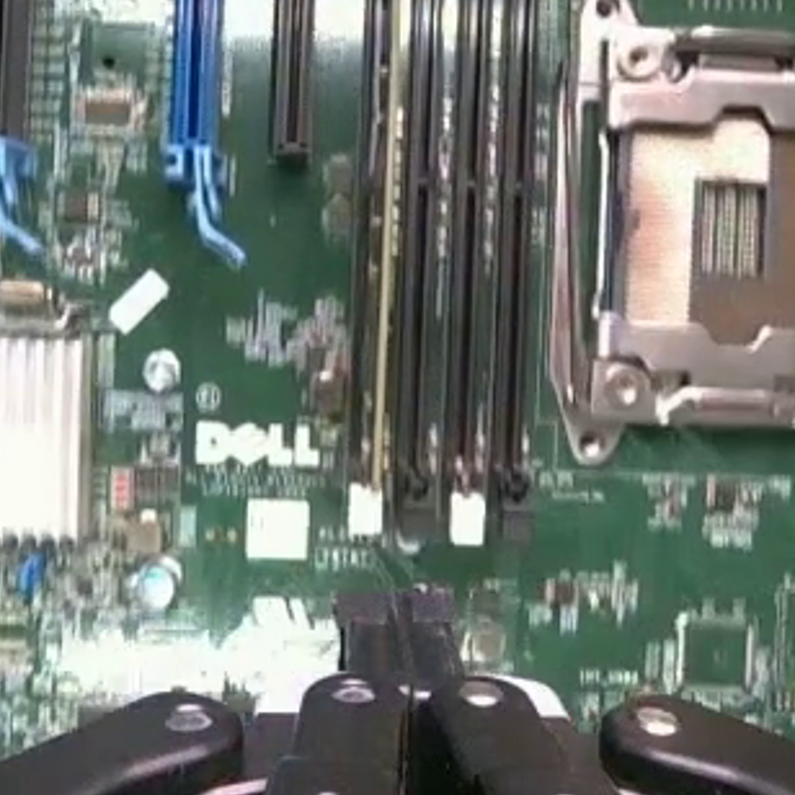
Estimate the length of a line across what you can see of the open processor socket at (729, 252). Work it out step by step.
Physical size ≈ 8.4 cm
Edges: (726, 424), (734, 32)
Apparent size = sqrt((734 - 726)^2 + (424 - 32)^2) = 392 px
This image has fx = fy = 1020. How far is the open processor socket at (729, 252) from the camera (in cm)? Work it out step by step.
Depth = focal length * physical size / apparent size = 1020 * 8.4 / 392 = 21.9 cm
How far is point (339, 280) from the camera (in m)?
0.219
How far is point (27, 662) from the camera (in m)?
0.216
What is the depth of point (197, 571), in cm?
21.8
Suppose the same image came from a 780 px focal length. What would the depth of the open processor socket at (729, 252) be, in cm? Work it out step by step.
Depth = focal length * physical size / apparent size = 780 * 8.4 / 392 = 16.7 cm
